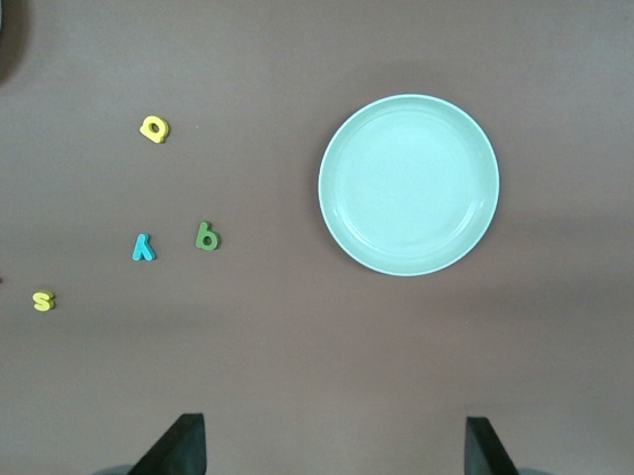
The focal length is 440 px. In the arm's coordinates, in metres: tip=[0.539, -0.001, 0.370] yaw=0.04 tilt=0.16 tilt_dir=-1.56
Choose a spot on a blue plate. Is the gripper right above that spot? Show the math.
Blue plate: at (409, 183)
Spot straight below the gripper: (356, 232)
Offset right in the picture ≈ 0.061 m
Offset up in the picture ≈ 0.057 m
Picture right, in the arm's axes = (cos(yaw), sin(yaw)) = (cos(0.04), sin(0.04)) = (0.999, 0.040)
Picture up, in the arm's axes = (-sin(yaw), cos(yaw)) = (-0.040, 0.999)
Move = offset right × picture right + offset up × picture up = 0.061 × (0.999, 0.040) + 0.057 × (-0.040, 0.999) = (0.059, 0.059) m
Goal = tip + move = (0.539, -0.001) + (0.059, 0.059) = (0.598, 0.058) m
Length of the move = √(0.059² + 0.059²) = 0.083 m
Lined up (within 0.02 m)? 0.083 ≥ 0.02, so no
